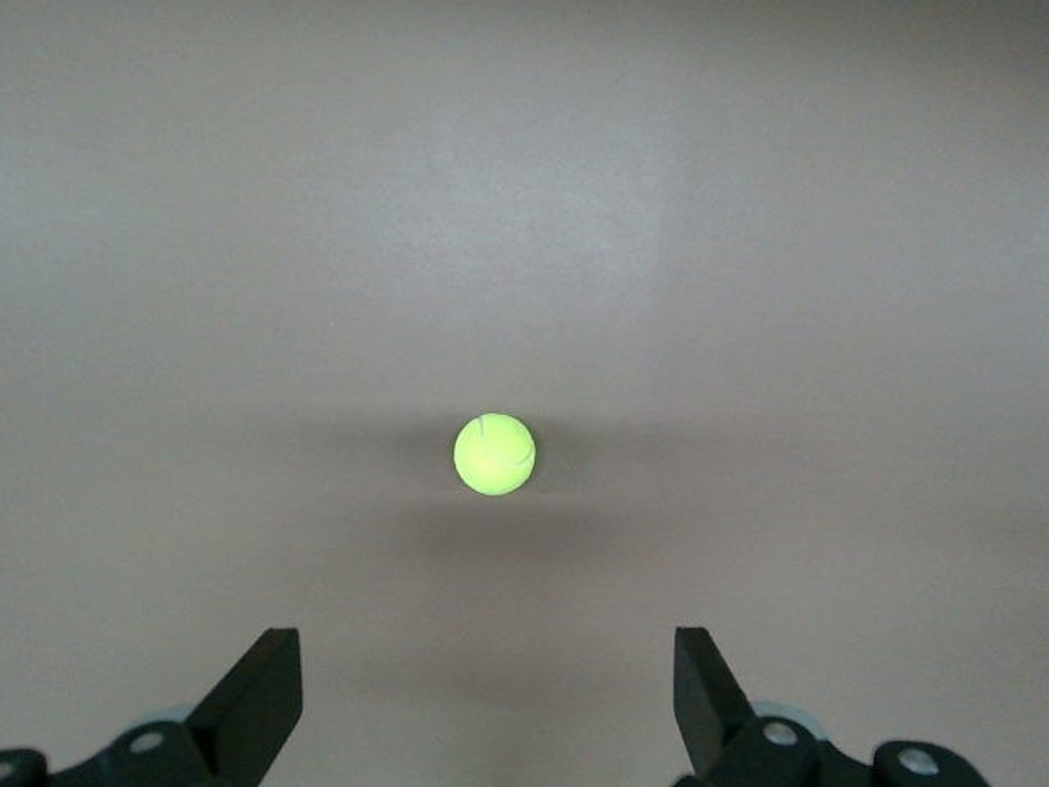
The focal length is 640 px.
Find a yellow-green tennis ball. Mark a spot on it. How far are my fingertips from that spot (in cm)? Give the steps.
Where the fingertips would meet: pixel (489, 640), depth ≈ 16.4 cm
Yellow-green tennis ball: pixel (494, 443), depth ≈ 46.4 cm
Forward = object depth - fingertip depth = 46.4 - 16.4 = 30.0 cm
Right of the fingertips ≈ -1.5 cm
Down from the fingertips ≈ -3.1 cm
Total distance = √(forward² + right² + down²) = √(30.0² + (-1.5)² + (-3.1)²) = 30.2 cm
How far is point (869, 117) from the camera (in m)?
0.504
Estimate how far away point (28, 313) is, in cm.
52.7
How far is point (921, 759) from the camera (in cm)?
9.4
